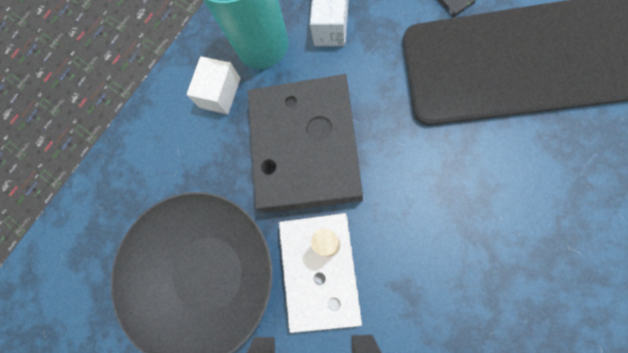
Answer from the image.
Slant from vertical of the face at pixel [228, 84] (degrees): 1 deg
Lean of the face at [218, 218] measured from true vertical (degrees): 51 deg
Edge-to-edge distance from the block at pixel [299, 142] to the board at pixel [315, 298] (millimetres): 9 millimetres
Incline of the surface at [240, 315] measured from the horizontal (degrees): 38 deg
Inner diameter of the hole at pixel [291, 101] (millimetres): 9 millimetres
